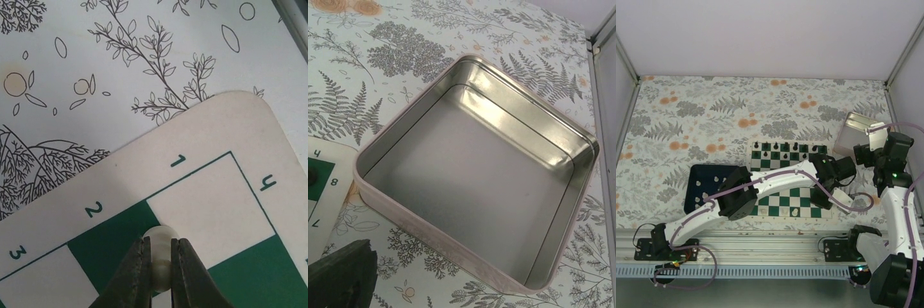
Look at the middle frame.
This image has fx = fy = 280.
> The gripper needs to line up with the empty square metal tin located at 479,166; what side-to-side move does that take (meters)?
Close to 0.032 meters left.
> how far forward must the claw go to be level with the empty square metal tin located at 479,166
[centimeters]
Around 19.7 centimeters forward.
